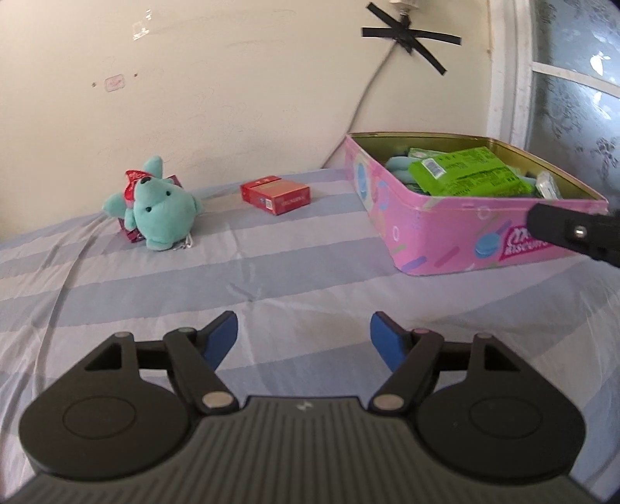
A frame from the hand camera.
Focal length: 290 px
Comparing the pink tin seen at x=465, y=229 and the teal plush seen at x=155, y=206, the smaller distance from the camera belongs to the pink tin.
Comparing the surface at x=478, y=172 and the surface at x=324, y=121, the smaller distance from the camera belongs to the surface at x=478, y=172.
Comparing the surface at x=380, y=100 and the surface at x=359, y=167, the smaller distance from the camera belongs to the surface at x=359, y=167.
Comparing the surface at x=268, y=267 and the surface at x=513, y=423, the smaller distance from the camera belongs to the surface at x=513, y=423.
